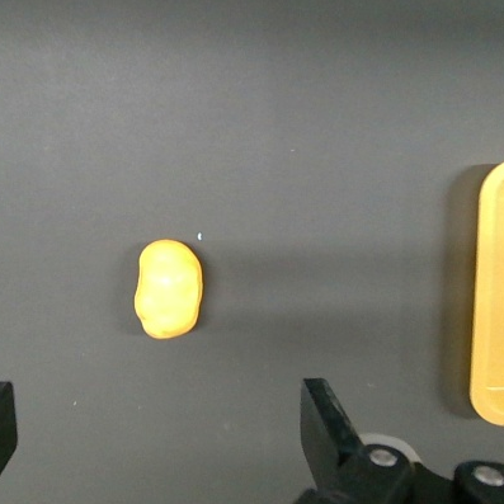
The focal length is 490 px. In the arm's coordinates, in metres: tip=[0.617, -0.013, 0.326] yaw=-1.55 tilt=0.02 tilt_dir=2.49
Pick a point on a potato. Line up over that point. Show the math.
Potato: pixel (169, 288)
Going straight down, the gripper lands at: (184, 260)
Offset right in the picture ≈ -0.014 m
Offset up in the picture ≈ -0.025 m
Picture right, in the arm's axes = (cos(yaw), sin(yaw)) = (cos(-1.55), sin(-1.55)) = (0.021, -1.000)
Picture up, in the arm's axes = (-sin(yaw), cos(yaw)) = (1.000, 0.021)
Move = offset right × picture right + offset up × picture up = -0.014 × (0.021, -1.000) + (-0.025) × (1.000, 0.021) = (-0.025, 0.013) m
New position = tip + move = (0.617, -0.013) + (-0.025, 0.013) = (0.592, 0.000) m
Length of the move = √((-0.025)² + 0.013²) = 0.028 m
Lined up to begin with (within 0.02 m)? 0.028 ≥ 0.02, so no
